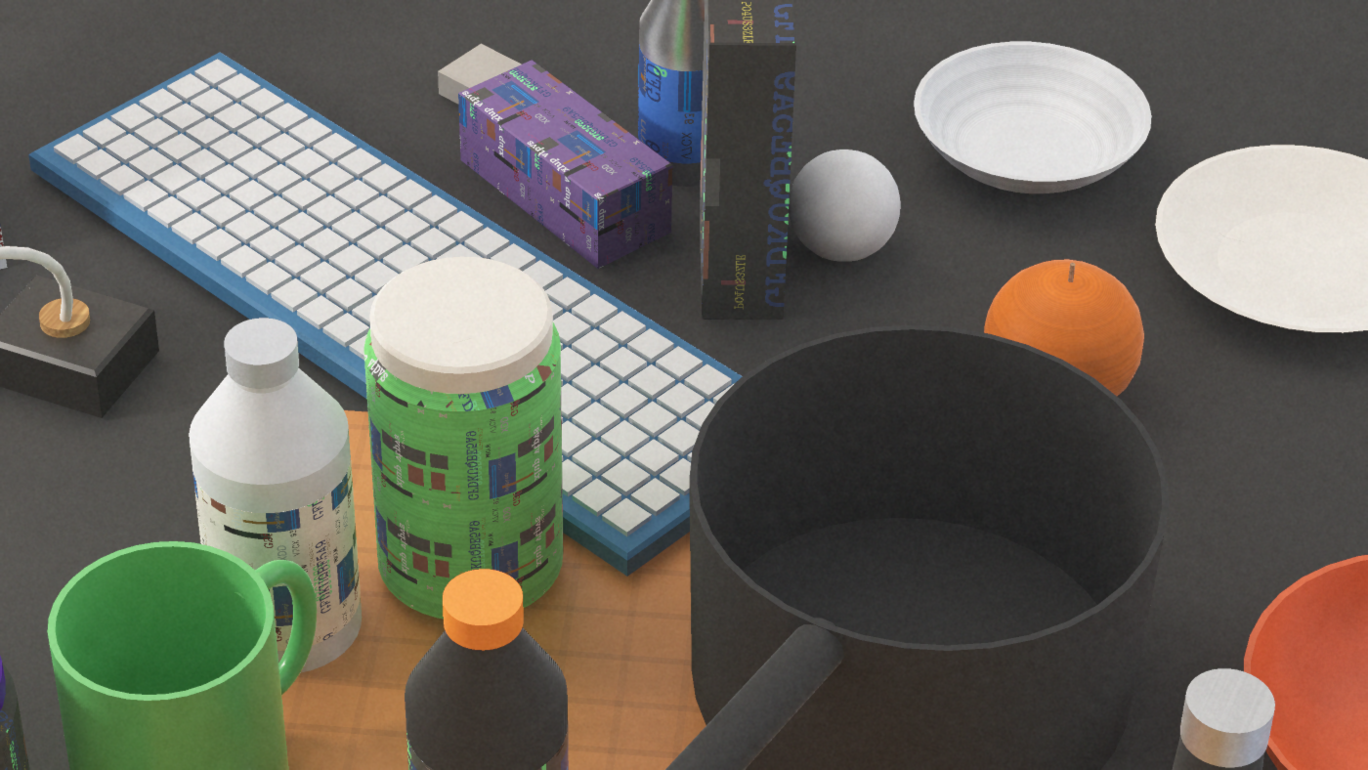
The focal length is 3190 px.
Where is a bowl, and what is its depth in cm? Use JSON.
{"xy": [1032, 115], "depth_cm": 171.9}
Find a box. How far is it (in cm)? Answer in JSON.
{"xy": [566, 163], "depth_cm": 161.2}
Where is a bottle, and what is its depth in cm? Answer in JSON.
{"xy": [486, 687], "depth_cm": 120.0}
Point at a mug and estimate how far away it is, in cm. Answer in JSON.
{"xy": [174, 646], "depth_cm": 134.1}
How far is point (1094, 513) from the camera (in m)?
1.41
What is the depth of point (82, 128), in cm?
167.6
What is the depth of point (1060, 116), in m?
1.72
